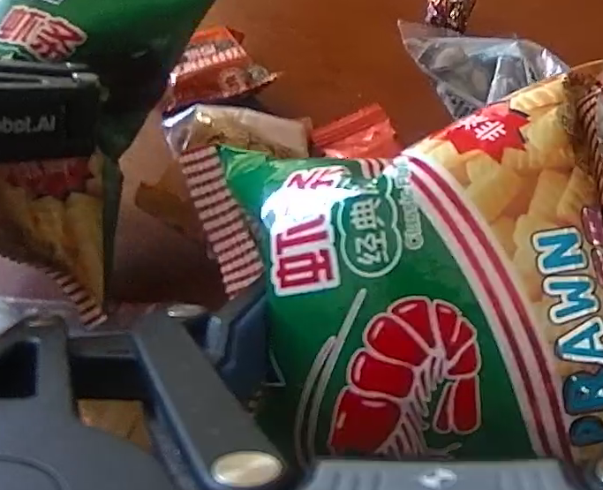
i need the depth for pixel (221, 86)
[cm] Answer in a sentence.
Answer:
Pixel (221, 86) is at a depth of 28.7 cm.
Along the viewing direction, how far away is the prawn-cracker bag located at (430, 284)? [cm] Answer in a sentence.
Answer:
The depth at the prawn-cracker bag located at (430, 284) is 10.9 cm.
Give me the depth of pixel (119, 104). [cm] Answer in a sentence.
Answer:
From the lens, pixel (119, 104) is about 21.9 cm away.
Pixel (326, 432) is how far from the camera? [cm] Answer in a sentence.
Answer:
The depth at pixel (326, 432) is 11.3 cm.
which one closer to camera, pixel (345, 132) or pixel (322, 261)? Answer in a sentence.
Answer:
Depth-wise, of pixel (345, 132) and pixel (322, 261), the nearer is pixel (322, 261).
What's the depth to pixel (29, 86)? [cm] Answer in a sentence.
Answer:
The image puts pixel (29, 86) at a depth of 15.5 cm.
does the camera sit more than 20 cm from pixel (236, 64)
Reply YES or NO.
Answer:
YES
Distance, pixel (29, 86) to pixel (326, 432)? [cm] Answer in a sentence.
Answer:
The distance separating pixel (29, 86) and pixel (326, 432) is roughly 11.0 cm.
